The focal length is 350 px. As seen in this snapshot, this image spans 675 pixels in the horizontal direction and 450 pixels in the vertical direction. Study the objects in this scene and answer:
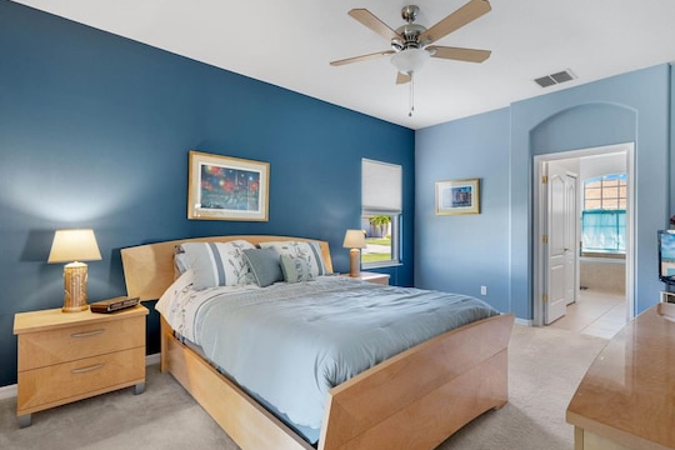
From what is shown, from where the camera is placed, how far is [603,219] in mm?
7177

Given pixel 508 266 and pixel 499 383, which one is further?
pixel 508 266

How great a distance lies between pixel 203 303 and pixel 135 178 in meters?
1.39

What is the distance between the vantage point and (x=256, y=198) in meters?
3.68

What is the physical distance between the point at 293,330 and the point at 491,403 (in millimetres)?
1454

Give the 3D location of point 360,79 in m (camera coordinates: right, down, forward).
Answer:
(0.25, -1.52, 3.64)

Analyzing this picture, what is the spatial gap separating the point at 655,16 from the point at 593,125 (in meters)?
1.46

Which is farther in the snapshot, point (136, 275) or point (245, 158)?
point (245, 158)

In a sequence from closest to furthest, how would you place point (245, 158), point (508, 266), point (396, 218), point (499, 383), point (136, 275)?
point (499, 383), point (136, 275), point (245, 158), point (508, 266), point (396, 218)

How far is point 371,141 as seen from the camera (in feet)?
16.0

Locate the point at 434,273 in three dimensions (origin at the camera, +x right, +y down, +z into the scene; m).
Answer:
(1.48, 0.73, 5.23)

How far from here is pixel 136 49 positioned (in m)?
2.99

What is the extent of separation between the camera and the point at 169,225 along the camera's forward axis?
3144mm

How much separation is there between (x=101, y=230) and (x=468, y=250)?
429cm

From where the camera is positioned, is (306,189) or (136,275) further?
(306,189)

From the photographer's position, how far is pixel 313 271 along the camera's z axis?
3293 millimetres

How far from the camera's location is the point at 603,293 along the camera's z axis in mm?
6502

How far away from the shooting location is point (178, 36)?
114 inches

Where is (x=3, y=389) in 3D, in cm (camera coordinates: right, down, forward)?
(-233, 115, 241)

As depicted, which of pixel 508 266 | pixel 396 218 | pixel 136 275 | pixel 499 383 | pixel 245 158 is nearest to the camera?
pixel 499 383

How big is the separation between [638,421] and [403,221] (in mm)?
4714

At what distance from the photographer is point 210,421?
2.13 metres

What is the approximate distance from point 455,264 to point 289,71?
11.1ft
